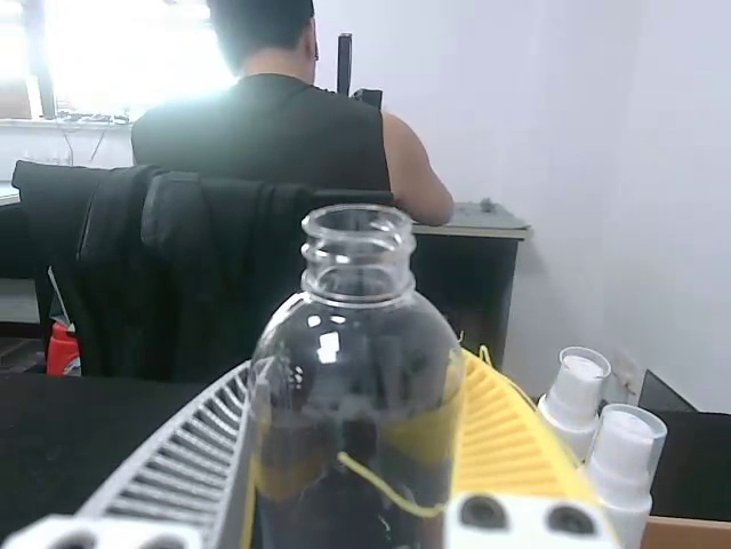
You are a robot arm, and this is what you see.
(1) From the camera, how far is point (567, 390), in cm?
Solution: roughly 17.8 centimetres
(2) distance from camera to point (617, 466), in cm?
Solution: roughly 14.5 centimetres
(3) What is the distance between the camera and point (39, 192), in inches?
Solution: roughly 26.0 inches
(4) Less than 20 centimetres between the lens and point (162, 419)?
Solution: nope
